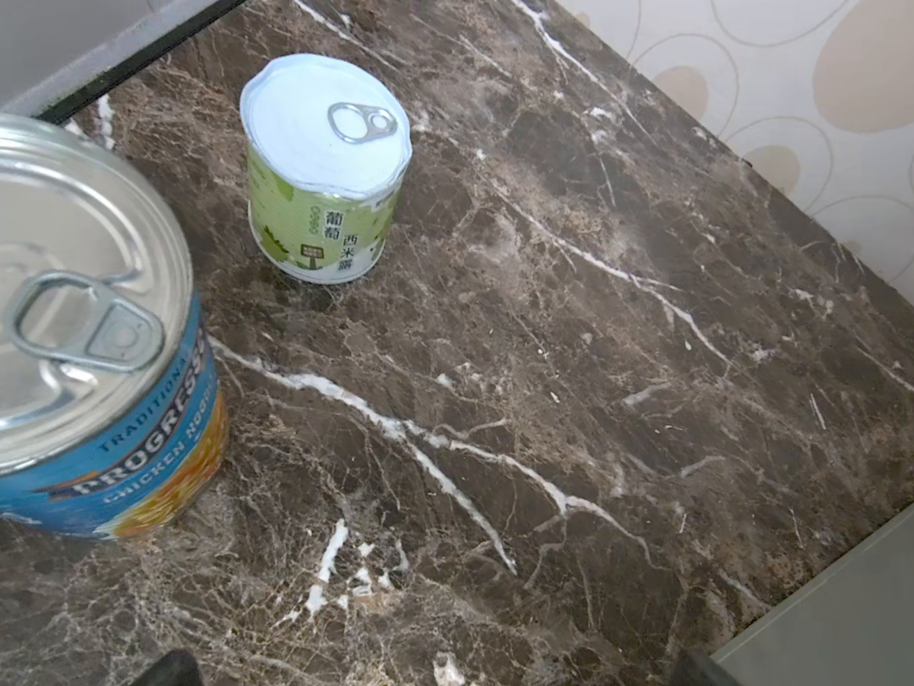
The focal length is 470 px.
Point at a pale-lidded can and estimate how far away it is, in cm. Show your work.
Position in the image: (322, 118)
Edges: (248, 174), (409, 161)
Size in pixels = sqrt((409 - 248)^2 + (174 - 161)^2) = 162 px
Physical size: about 7.1 cm
Distance from the camera = focal length * physical size / size in pixels = 470 * 7.1 / 162 = 20.6 cm
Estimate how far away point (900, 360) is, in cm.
40.3
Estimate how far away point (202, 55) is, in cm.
27.5
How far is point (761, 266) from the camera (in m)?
0.381
